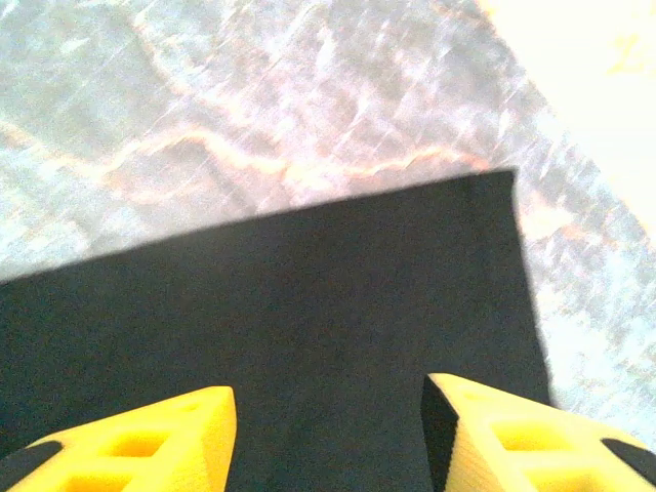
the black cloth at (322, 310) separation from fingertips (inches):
2.3
